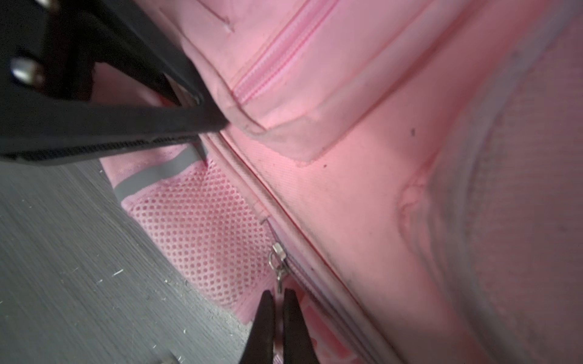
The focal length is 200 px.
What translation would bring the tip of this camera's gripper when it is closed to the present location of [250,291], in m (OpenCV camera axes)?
(-0.013, 0.000, 0.006)

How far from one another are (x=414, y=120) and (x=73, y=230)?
0.833 ft

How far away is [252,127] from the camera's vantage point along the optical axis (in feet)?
0.28

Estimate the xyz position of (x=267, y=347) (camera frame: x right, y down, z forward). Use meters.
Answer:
(-0.004, 0.048, 0.063)

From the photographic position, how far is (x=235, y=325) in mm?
144

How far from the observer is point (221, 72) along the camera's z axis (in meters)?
0.09

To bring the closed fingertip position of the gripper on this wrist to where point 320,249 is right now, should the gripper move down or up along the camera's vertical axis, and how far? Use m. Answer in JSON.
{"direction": "up", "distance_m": 0.022}

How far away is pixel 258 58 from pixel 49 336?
0.847 ft

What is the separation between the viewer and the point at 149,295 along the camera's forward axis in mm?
157

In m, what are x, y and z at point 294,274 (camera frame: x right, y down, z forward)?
(0.007, 0.041, 0.098)

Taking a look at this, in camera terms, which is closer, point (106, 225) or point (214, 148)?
point (214, 148)

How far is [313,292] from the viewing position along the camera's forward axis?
0.315 feet

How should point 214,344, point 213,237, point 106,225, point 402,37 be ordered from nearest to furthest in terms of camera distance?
point 402,37 < point 213,237 < point 214,344 < point 106,225

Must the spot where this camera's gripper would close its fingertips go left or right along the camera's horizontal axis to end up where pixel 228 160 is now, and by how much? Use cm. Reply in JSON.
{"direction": "left", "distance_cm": 2.4}

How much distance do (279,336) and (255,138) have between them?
7.8 centimetres

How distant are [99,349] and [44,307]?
6.4cm

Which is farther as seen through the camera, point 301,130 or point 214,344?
point 214,344

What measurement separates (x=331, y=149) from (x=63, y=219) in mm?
234

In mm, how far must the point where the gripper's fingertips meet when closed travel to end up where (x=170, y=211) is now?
66

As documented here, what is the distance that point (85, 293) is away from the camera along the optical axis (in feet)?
0.54

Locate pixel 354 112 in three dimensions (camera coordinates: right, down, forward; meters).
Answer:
(0.027, -0.024, 0.075)

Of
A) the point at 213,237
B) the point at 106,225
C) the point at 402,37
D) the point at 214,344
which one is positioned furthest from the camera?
the point at 106,225

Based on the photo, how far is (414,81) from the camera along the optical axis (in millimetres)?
71

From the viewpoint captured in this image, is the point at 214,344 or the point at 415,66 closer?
the point at 415,66

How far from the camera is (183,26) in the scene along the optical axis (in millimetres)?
92

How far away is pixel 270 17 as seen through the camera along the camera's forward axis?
3.11 inches

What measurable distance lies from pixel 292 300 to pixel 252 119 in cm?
7.1
